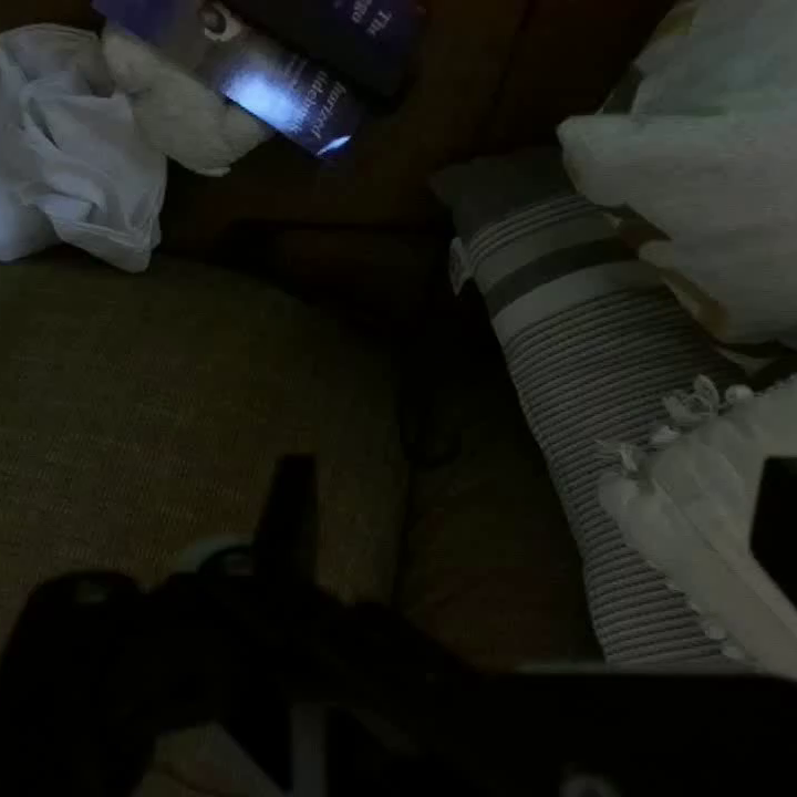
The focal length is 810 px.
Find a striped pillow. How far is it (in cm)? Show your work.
Pixel: (583, 365)
Opposite edges: (534, 438), (728, 359)
Apparent size = sqrt((728 - 534)^2 + (438 - 359)^2) = 209 px
Actual size ≈ 15.9 cm
Distance from the camera = focal length * actual size / apparent size = 810 * 15.9 / 209 = 61.6 cm
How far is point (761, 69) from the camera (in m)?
0.464
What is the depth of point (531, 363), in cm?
67.1
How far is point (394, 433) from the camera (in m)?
0.761
